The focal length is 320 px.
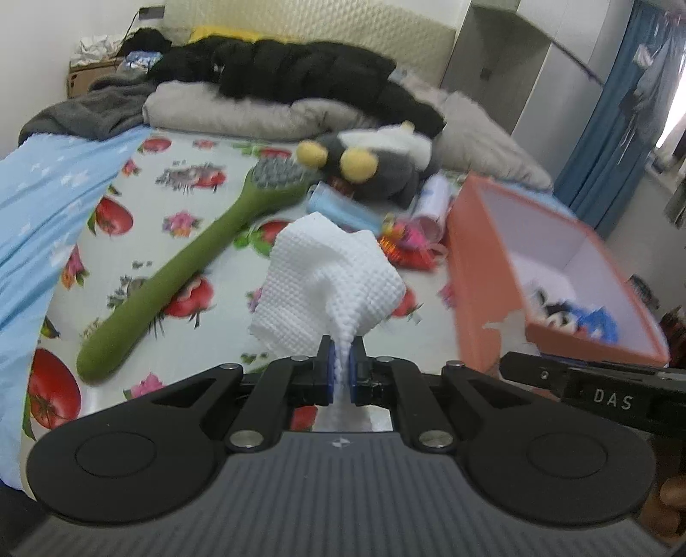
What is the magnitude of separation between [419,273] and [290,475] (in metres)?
0.43

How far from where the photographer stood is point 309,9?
4.651 ft

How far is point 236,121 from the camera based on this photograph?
2.072 ft

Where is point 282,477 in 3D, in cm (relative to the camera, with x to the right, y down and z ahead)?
(-1.1, 3.7, 4.7)

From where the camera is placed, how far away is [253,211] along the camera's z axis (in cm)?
44.0

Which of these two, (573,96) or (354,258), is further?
(573,96)

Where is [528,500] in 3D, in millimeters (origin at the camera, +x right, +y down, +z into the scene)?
(31, 38, 36)

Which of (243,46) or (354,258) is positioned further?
(243,46)

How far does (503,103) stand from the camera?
5.979ft

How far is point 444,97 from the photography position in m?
1.20

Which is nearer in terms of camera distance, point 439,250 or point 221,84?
point 439,250

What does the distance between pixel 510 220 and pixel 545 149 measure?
1.99 meters

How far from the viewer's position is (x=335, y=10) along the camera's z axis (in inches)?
57.12

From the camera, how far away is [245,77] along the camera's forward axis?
0.64m

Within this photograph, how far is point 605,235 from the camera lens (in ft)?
6.03

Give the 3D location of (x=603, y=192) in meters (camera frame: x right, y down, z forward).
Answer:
(1.933, -0.574, 1.737)

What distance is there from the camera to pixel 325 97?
0.68 m

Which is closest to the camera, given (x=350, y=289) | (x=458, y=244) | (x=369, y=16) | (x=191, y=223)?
(x=350, y=289)

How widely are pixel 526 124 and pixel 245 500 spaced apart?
2.35 meters

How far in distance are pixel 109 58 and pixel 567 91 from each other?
2.87 meters

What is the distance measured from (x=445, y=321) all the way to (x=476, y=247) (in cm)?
10.6

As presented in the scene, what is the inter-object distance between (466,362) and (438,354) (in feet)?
0.11

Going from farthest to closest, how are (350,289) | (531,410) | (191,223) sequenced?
1. (191,223)
2. (350,289)
3. (531,410)
